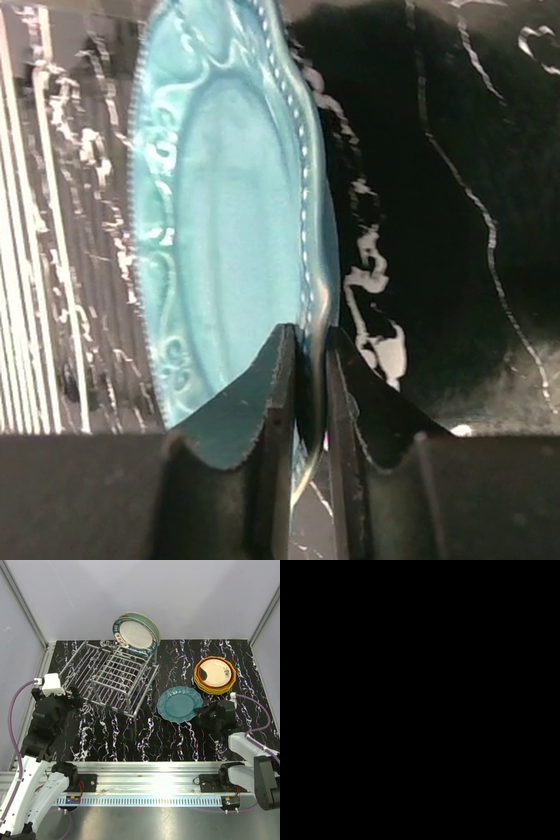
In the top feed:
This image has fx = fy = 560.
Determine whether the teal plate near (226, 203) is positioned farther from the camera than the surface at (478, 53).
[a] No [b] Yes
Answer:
b
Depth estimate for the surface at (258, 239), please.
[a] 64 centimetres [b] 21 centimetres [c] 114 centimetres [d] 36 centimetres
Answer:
b
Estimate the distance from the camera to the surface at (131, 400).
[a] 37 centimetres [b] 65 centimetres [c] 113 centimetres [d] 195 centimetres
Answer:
a
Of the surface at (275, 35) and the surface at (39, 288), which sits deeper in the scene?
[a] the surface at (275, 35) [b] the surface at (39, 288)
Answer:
b
